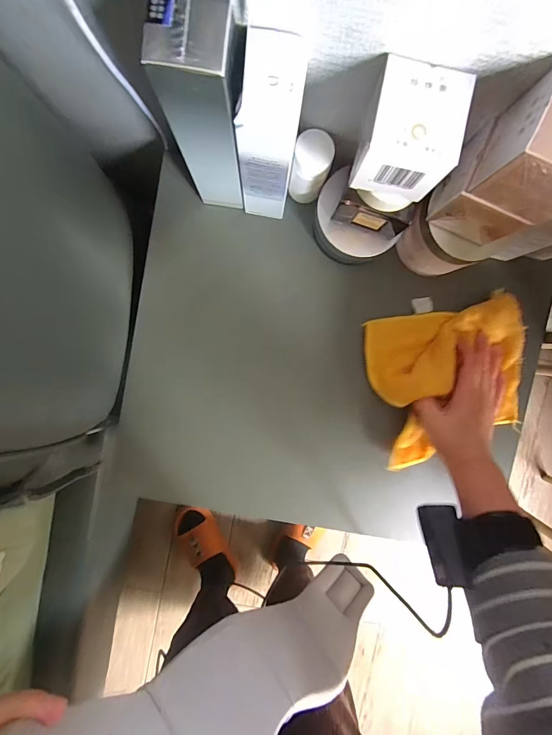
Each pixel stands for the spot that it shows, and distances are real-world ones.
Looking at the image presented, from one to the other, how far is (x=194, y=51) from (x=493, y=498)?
421 millimetres

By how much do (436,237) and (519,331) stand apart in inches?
6.29

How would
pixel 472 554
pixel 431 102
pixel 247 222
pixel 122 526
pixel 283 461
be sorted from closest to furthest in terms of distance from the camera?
pixel 431 102
pixel 472 554
pixel 247 222
pixel 283 461
pixel 122 526

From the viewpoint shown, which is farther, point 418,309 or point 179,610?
point 179,610

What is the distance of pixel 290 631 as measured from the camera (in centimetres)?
39.0

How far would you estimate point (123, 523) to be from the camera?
26.29 inches

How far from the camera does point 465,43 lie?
0.705 ft

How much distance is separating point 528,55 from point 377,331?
0.24 m

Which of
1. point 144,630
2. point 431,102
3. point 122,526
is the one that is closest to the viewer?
point 431,102

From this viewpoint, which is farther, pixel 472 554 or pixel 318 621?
pixel 318 621

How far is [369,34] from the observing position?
221 millimetres

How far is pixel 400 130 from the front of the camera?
230 millimetres

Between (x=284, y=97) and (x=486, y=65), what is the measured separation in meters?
0.13

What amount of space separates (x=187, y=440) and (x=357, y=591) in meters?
0.32

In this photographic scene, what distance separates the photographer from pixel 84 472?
480mm

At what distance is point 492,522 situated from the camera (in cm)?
32.5

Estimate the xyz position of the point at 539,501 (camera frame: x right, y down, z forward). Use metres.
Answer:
(0.700, 0.357, 0.923)

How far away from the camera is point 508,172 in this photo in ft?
0.74

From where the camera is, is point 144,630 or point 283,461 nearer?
point 283,461

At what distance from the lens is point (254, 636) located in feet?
1.14

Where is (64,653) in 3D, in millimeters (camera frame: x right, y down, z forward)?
(-345, 467, 567)

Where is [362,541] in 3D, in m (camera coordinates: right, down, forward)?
(0.232, 0.471, 0.938)

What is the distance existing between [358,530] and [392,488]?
0.220 feet
